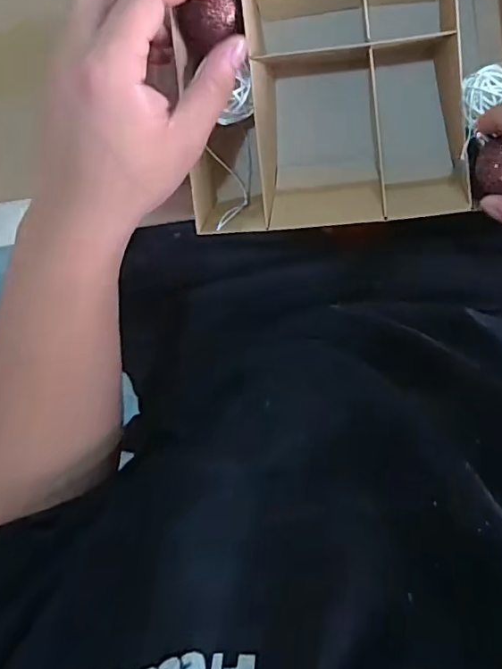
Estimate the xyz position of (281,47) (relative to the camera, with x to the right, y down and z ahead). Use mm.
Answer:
(18, -182, 302)

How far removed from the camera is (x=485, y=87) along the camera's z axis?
0.25m

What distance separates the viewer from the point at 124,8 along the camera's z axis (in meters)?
0.23

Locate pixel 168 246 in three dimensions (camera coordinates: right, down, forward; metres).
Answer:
(-0.073, -0.088, 0.502)

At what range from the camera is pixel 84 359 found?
13.57 inches

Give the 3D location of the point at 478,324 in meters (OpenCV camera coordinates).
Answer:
(0.173, -0.010, 0.392)

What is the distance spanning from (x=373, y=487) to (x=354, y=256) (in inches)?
9.10

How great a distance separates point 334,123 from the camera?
32.2cm

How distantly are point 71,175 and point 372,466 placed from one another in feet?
0.73

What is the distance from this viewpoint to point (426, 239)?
18.15 inches

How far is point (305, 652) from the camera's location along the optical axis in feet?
0.79

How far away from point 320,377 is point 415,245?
6.60 inches

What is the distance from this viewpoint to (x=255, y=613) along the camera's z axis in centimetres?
25.6

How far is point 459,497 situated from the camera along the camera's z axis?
28.9 cm

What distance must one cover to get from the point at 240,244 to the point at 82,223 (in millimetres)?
223

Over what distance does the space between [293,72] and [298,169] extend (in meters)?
0.06

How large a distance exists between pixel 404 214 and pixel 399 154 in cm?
5.7

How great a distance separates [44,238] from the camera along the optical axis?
0.29m
